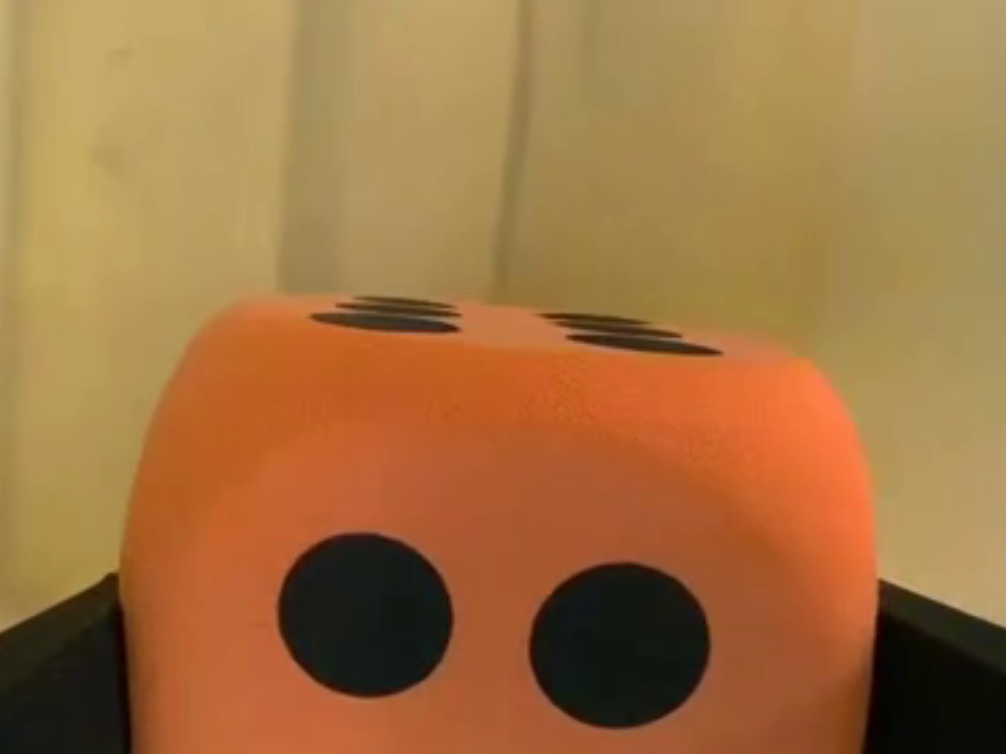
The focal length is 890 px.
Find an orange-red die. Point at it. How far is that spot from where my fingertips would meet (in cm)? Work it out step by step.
Where the fingertips would meet: pixel (495, 626), depth: about 10.9 cm
Orange-red die: pixel (504, 579), depth: about 8.4 cm
Ahead = object depth - fingertip depth = 8.4 - 10.9 = -2.5 cm
Right of the fingertips: about -0.2 cm
Down from the fingertips: about -0.9 cm
Distance = sqrt(ahead^2 + right^2 + down^2) = sqrt((-2.5)^2 + (-0.2)^2 + (-0.9)^2) = 2.7 cm
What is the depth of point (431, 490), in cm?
8.3
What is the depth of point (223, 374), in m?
0.090
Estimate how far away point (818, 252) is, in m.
0.177
